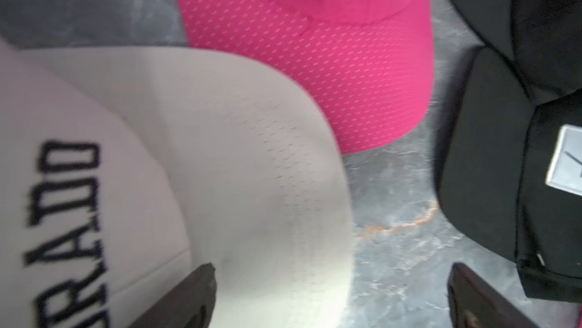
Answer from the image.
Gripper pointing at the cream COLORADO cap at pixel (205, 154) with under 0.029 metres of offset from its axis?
no

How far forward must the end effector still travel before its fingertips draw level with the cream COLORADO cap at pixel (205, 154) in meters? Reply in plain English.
Something like 0.032 metres.

